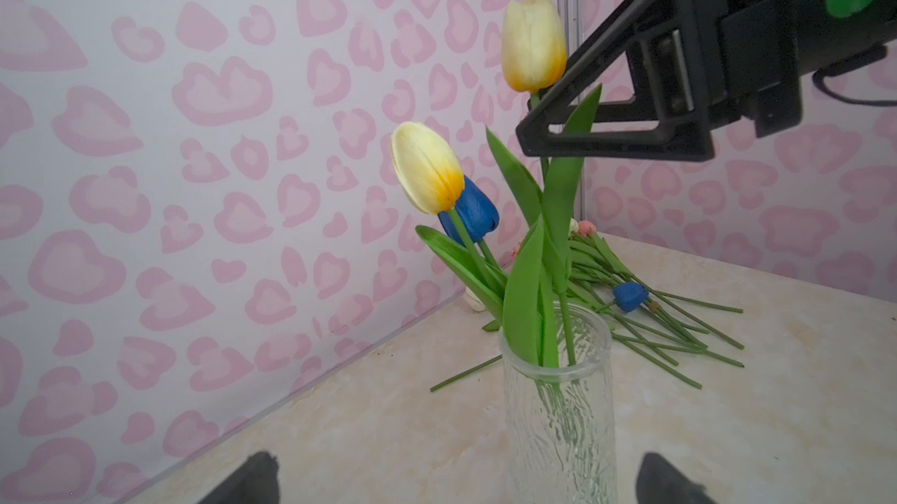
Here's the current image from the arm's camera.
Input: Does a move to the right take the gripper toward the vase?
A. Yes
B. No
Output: A. Yes
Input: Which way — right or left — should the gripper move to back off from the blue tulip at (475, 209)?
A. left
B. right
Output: A. left
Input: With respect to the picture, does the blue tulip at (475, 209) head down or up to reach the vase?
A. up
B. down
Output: B. down
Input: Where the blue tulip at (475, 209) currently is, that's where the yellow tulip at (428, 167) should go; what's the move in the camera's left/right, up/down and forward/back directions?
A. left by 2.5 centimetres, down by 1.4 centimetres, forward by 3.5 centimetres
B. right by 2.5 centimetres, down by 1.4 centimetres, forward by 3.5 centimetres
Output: B. right by 2.5 centimetres, down by 1.4 centimetres, forward by 3.5 centimetres
